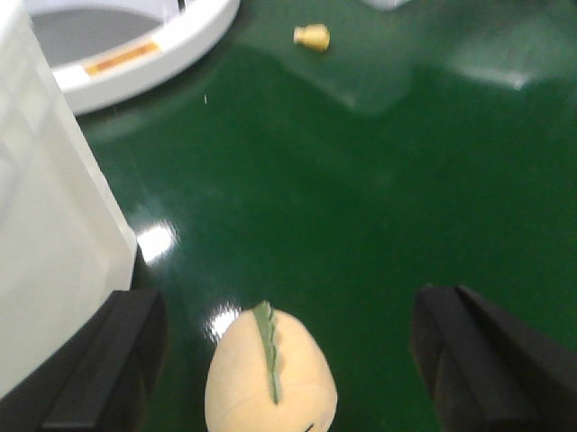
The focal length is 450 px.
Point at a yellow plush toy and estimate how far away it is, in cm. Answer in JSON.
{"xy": [269, 382], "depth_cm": 23.7}
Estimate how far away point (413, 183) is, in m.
0.405
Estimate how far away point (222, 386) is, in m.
0.248
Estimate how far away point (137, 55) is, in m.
0.476
